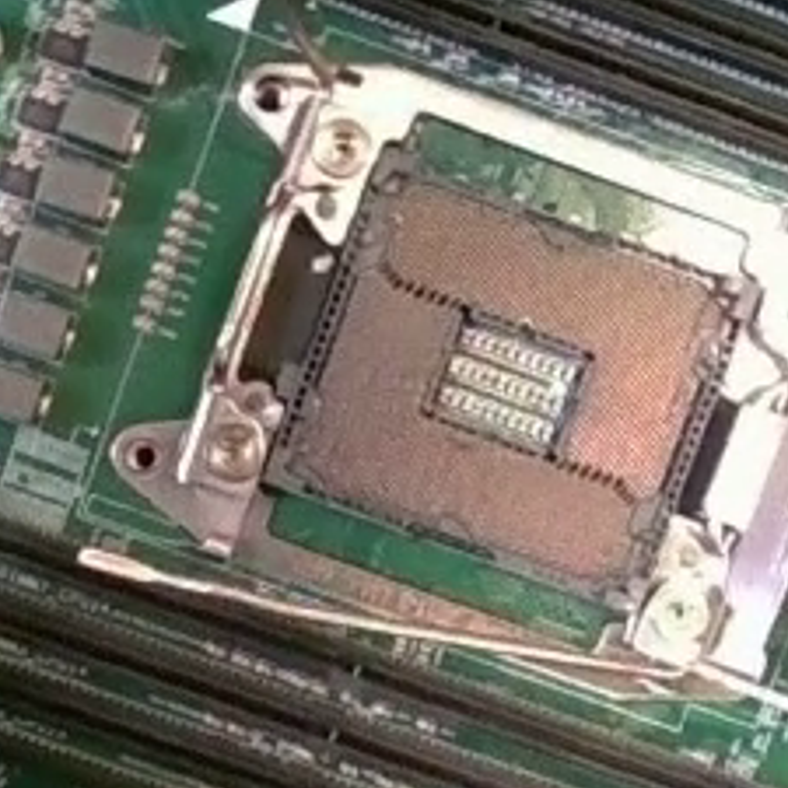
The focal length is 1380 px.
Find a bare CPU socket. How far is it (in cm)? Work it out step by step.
Pixel: (520, 379)
Edge pixels: (324, 320), (695, 447)
Size in pixels = √((695 − 324)² + (447 − 320)²) = 392 px
Actual size ≈ 5.8 cm
Depth = focal length × actual size ÷ size in pixels = 1380 × 5.8 ÷ 392 = 20.4 cm
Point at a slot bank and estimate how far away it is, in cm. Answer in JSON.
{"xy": [271, 733], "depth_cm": 20.7}
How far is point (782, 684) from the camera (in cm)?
20.8
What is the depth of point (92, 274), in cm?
20.3
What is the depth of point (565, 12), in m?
0.199
